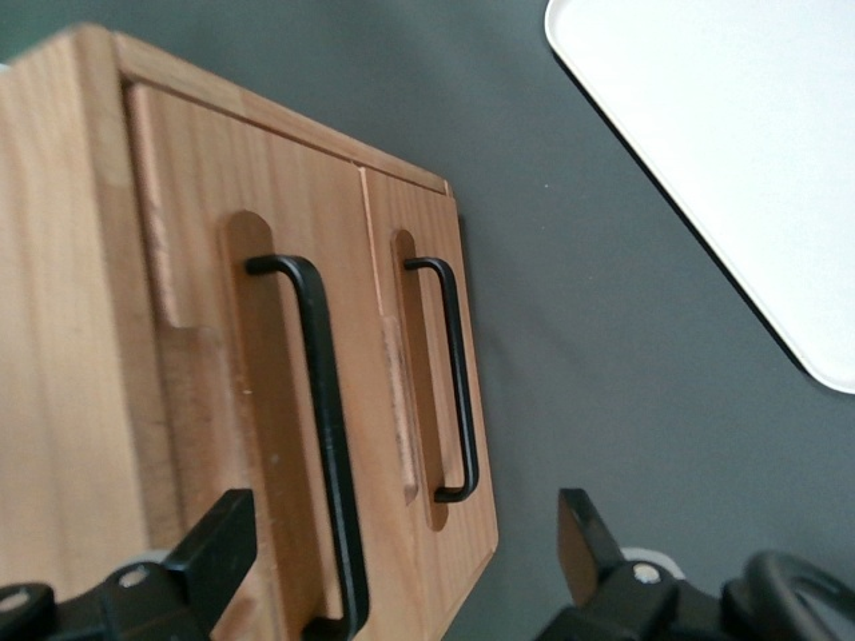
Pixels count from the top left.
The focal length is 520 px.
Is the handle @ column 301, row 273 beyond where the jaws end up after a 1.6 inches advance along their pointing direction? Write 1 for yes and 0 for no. 1
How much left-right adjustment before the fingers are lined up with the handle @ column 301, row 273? left 1.8 inches
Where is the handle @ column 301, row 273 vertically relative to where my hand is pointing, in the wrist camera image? up 2.6 inches
